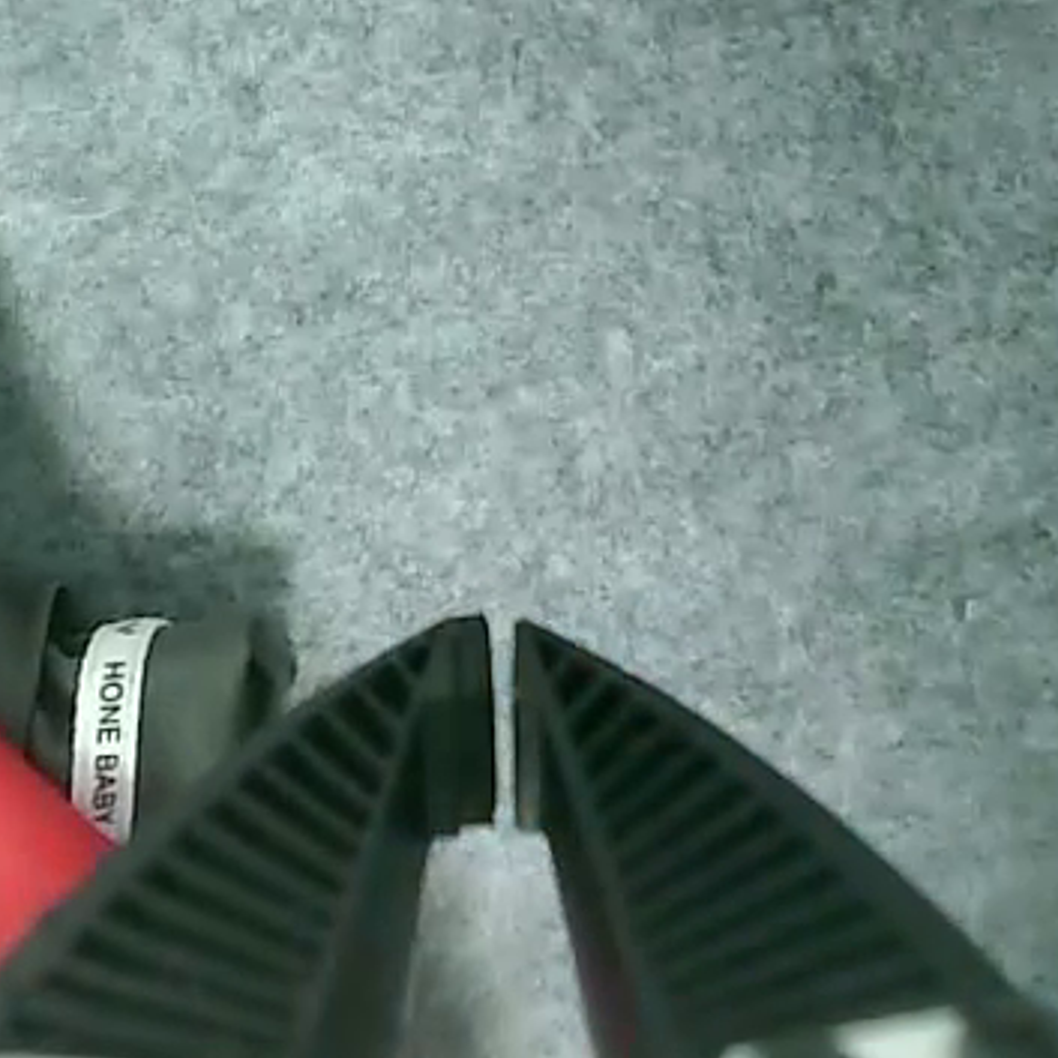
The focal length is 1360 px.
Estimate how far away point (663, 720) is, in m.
0.114
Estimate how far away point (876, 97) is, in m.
0.204
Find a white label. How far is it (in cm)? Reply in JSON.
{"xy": [118, 645], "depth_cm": 20.7}
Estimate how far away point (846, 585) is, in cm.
23.2
